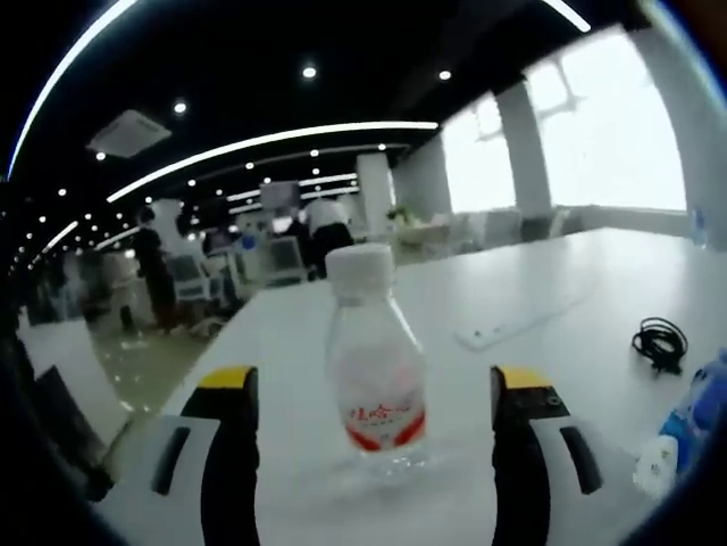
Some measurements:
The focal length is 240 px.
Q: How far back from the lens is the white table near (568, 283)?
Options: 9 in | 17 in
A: 17 in
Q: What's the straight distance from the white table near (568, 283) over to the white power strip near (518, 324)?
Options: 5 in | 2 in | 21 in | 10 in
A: 10 in
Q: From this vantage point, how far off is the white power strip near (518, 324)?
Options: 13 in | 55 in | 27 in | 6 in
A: 13 in
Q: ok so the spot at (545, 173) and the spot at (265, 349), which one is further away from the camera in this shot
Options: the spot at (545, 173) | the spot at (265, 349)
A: the spot at (545, 173)
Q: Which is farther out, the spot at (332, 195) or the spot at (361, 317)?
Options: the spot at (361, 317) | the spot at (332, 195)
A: the spot at (332, 195)
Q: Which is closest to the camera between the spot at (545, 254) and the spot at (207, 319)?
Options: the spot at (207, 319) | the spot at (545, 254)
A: the spot at (545, 254)
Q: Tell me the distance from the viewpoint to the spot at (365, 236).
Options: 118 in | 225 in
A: 118 in
